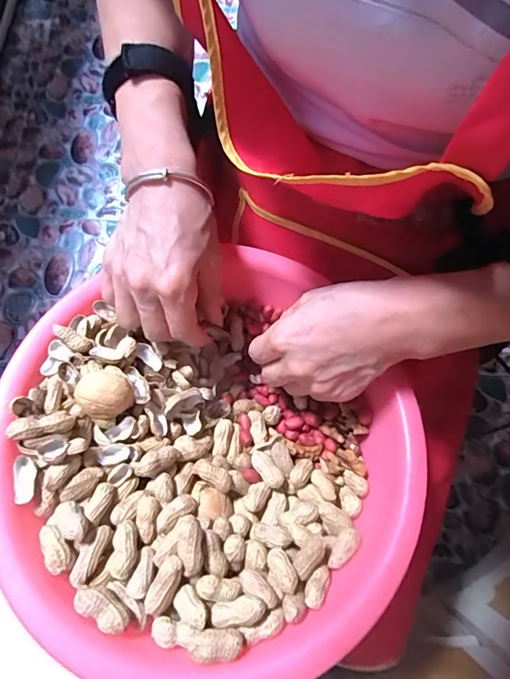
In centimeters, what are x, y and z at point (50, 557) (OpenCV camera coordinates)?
(-10.8, 11.3, 23.8)

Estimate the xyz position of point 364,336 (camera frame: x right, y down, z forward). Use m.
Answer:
(0.066, -0.003, 0.254)

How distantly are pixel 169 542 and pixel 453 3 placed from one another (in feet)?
0.960

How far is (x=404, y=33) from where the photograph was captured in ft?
0.540

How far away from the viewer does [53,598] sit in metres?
0.241

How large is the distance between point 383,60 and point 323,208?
166 mm

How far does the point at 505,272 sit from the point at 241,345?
19.5 centimetres

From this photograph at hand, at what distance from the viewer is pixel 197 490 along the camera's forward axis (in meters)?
0.286

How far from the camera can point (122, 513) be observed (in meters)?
0.263

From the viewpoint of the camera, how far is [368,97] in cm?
19.9

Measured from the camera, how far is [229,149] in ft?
0.763

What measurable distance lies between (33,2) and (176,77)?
3.625 feet

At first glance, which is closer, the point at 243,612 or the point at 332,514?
the point at 243,612

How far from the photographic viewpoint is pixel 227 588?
0.248 m

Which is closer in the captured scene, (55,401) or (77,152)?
(55,401)

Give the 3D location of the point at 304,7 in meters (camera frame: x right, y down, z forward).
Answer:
(0.022, -0.149, 0.172)

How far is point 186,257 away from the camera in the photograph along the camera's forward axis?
25.9cm

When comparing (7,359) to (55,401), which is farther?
(7,359)

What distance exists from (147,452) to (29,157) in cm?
85.6

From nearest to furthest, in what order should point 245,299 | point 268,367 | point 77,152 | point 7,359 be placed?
point 268,367
point 245,299
point 7,359
point 77,152

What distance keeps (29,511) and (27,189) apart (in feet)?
2.643

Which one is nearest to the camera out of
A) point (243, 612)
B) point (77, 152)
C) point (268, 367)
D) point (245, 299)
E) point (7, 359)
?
point (243, 612)

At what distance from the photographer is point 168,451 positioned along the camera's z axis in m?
0.276
